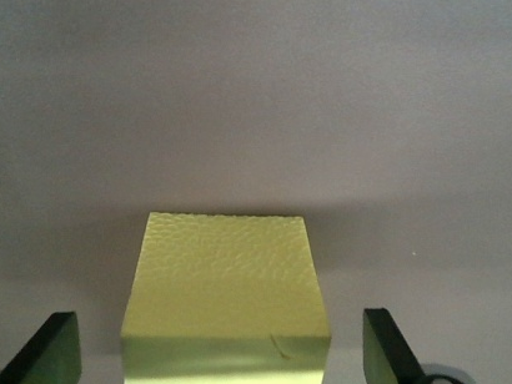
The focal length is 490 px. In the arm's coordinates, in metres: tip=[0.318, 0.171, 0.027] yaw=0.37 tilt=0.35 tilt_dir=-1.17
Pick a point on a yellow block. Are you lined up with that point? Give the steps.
Yellow block: pixel (224, 336)
Spot straight below the gripper: (222, 317)
Offset right in the image ~ 0.002 m
Offset up in the image ~ 0.019 m (measured parallel to the ground, though from here the point appears below the landing spot)
Image right, in the arm's axes = (cos(yaw), sin(yaw)) = (cos(0.37), sin(0.37)) = (0.932, 0.362)
Image up, in the arm's axes = (-sin(yaw), cos(yaw)) = (-0.362, 0.932)
Move = offset right * image right + offset up * image up = 0.002 * (0.932, 0.362) + 0.019 * (-0.362, 0.932) = (-0.005, 0.018) m
Target = tip + move = (0.318, 0.171) + (-0.005, 0.018) = (0.313, 0.189) m
Distance to move = sqrt((-0.005)**2 + 0.018**2) = 0.019 m
Lined up (within 0.02 m)? 0.019 < 0.02, so yes
